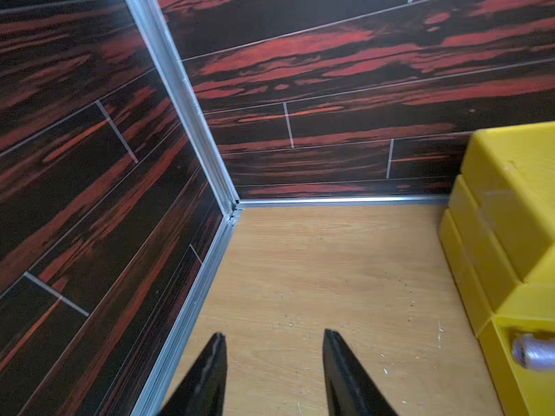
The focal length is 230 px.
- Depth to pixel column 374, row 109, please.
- Pixel column 374, row 109 sits about 18.8 inches away.
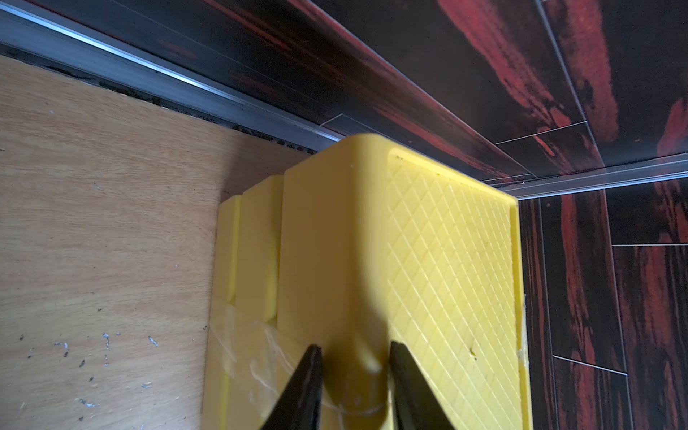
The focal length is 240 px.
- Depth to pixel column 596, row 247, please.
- Pixel column 596, row 247 sits about 19.0 inches away.
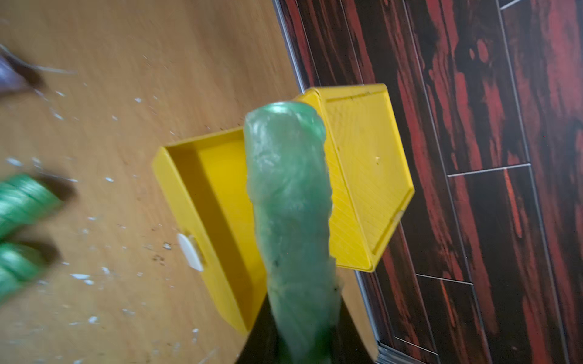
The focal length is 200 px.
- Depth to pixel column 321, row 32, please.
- Pixel column 321, row 32 sits about 19.7 inches away.
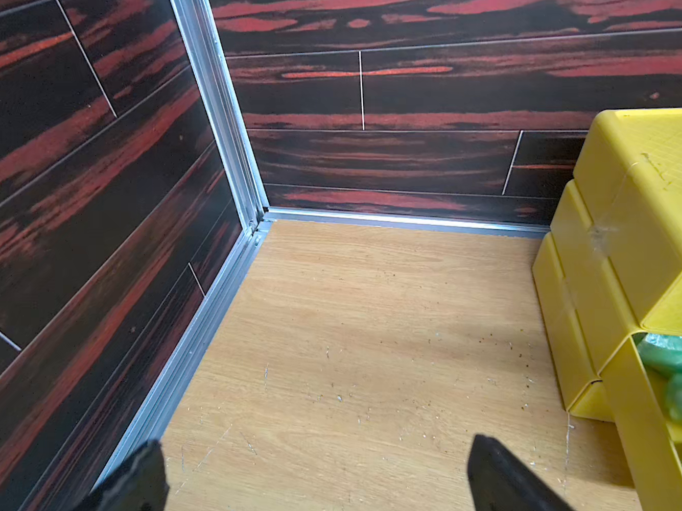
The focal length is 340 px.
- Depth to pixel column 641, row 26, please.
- Pixel column 641, row 26 sits about 15.6 inches away.
